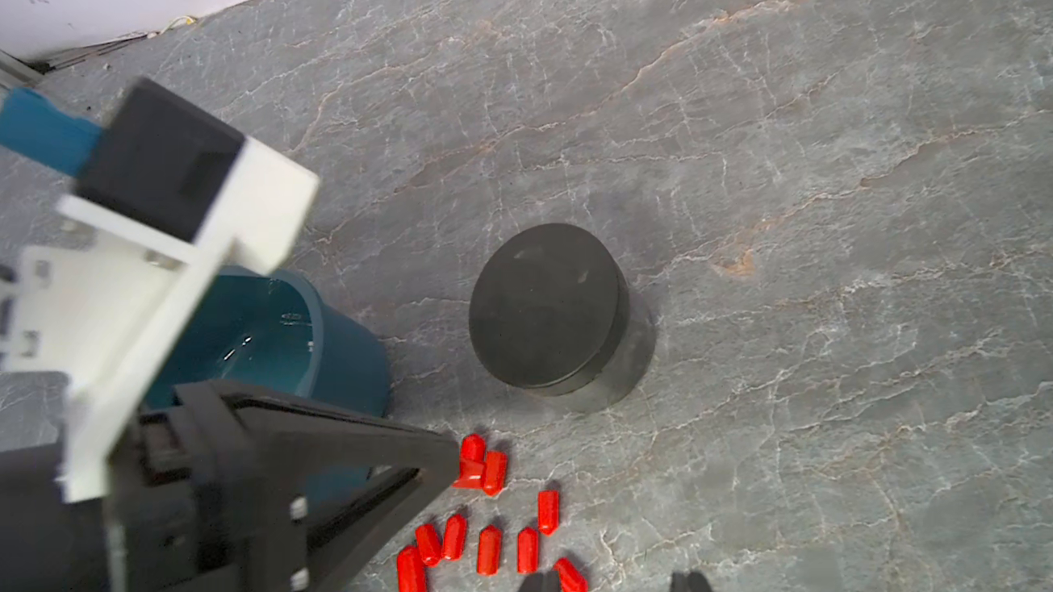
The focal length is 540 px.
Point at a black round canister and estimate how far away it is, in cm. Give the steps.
Position in the image: (551, 307)
Edge pixels: (489, 371), (624, 278)
Size in the image = √((624 - 489)² + (371 - 278)²) = 164 px
True size ≈ 6.6 cm
Depth = focal length × true size / size in the image = 540 × 6.6 / 164 = 21.7 cm
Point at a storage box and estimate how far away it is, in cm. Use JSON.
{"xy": [273, 340], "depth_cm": 32.8}
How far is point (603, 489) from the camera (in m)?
0.252
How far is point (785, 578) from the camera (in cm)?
21.8
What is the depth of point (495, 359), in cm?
22.4
